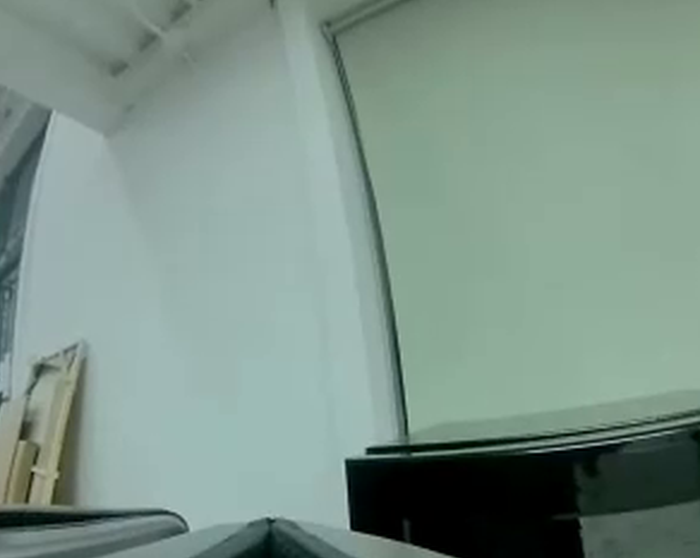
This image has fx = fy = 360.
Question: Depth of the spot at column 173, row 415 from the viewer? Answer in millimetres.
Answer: 1039mm.

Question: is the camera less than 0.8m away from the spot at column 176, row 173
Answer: No.

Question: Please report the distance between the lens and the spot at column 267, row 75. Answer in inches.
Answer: 51.9in.

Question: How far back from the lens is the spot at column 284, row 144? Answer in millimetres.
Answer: 1177mm.

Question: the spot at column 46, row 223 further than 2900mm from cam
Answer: No.

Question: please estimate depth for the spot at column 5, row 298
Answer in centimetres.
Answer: 277.0cm.

